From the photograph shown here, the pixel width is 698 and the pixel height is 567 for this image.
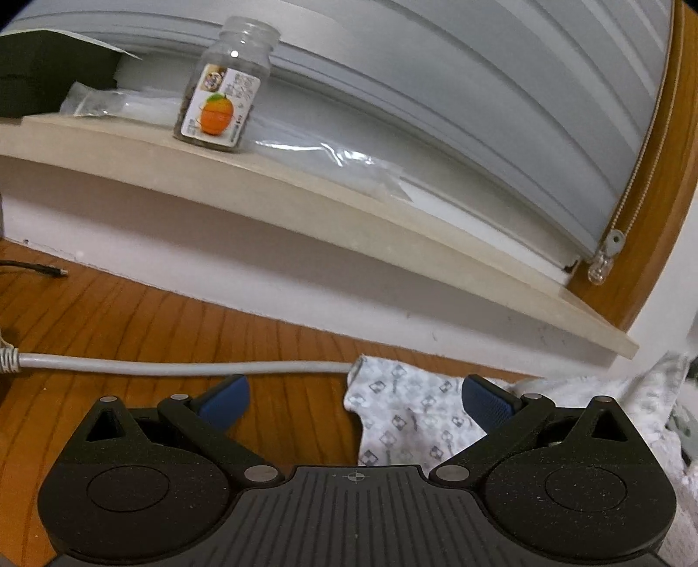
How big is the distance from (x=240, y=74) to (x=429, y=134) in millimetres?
182

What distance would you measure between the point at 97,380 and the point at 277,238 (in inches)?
5.96

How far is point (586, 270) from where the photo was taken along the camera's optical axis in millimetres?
416

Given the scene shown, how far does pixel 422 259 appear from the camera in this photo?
198mm

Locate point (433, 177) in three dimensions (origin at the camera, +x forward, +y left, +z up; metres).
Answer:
(0.301, -0.078, 0.114)

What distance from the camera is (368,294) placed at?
0.262 metres

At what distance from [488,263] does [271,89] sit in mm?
214

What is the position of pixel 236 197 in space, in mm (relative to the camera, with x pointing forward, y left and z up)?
(149, 59, 47)

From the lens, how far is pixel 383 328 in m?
0.283

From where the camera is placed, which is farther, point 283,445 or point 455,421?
point 455,421

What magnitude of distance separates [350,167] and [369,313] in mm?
120

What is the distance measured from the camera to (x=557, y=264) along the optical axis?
0.420 metres

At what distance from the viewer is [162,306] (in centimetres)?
20.5

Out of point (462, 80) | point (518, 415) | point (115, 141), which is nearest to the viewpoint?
point (518, 415)

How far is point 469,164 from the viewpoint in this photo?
0.944ft

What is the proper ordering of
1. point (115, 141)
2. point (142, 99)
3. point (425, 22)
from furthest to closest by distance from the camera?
point (425, 22)
point (142, 99)
point (115, 141)

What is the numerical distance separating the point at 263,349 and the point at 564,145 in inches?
15.23

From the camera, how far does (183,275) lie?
216 millimetres

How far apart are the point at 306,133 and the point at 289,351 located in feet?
0.561

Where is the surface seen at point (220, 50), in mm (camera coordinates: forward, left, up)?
(128, 73, 132)

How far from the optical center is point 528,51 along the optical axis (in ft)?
0.757

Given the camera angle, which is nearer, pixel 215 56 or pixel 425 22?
pixel 215 56

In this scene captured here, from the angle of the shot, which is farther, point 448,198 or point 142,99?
point 448,198
